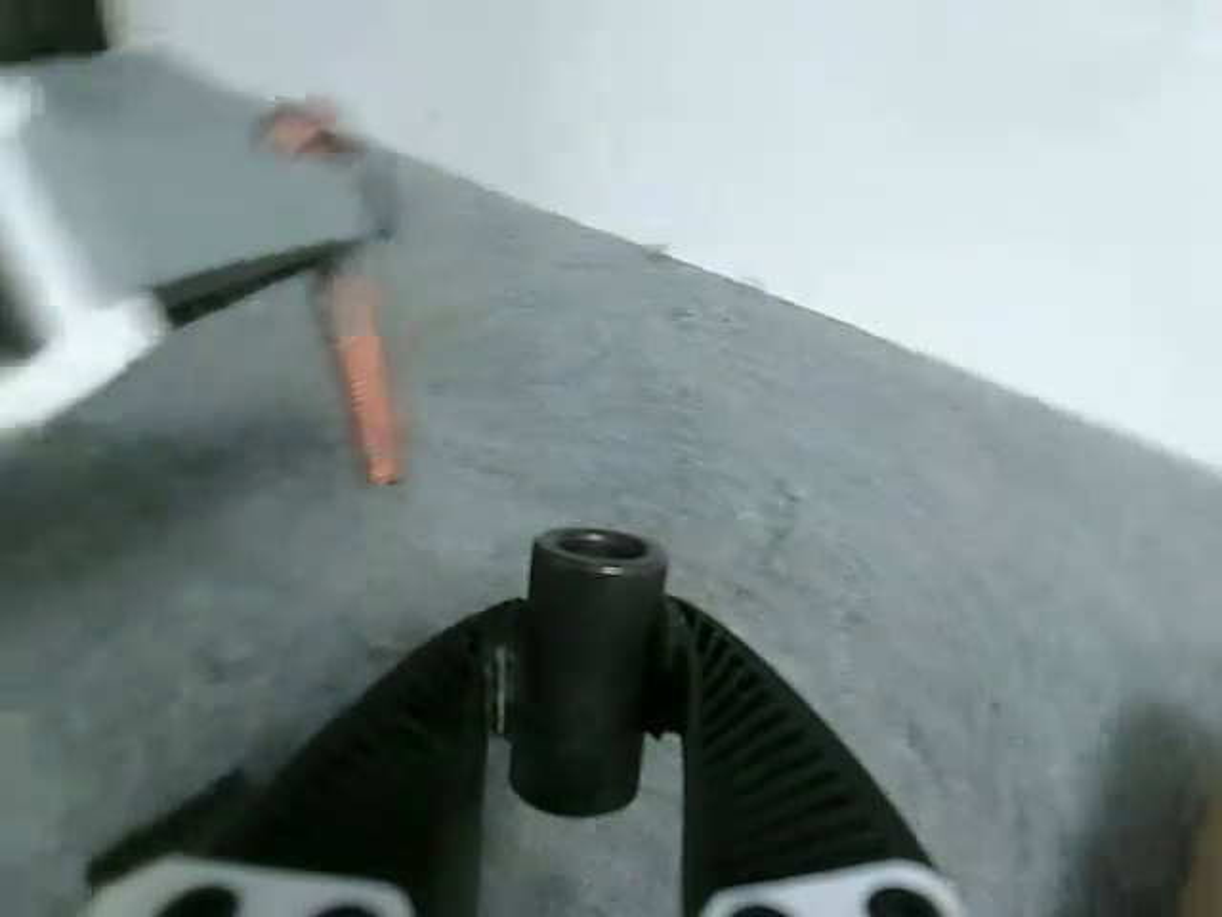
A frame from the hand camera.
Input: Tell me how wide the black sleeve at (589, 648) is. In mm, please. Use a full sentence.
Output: The estimated width of the black sleeve at (589, 648) is 22 mm.
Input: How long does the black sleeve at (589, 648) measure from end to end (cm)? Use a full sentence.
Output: Tip to tip, the black sleeve at (589, 648) measures about 4.1 cm.
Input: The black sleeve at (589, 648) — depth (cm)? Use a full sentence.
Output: The black sleeve at (589, 648) lies at roughly 11.8 cm from the camera.
